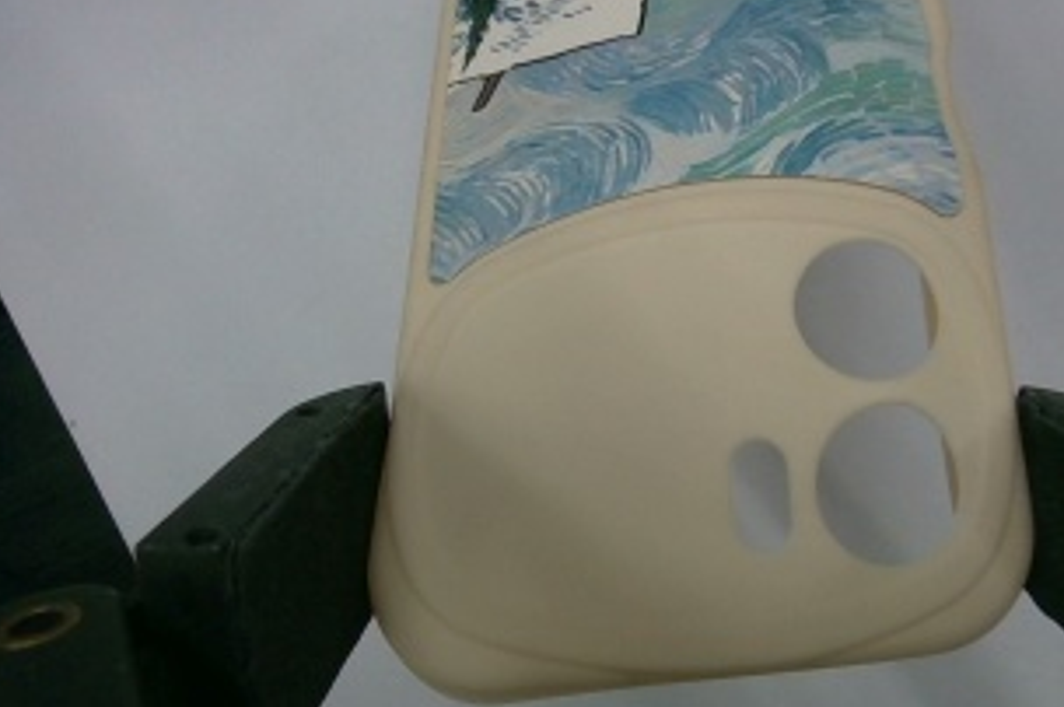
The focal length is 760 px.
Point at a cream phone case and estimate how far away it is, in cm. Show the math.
Pixel: (694, 131)
Edges: (407, 329), (999, 329)
Apparent size = 999 - 407 = 592 px
True size ≈ 6.7 cm
Distance from the camera = focal length * true size / apparent size = 760 * 6.7 / 592 = 8.6 cm
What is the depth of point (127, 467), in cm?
19.6
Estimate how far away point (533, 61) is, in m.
0.10
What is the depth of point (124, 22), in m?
0.22
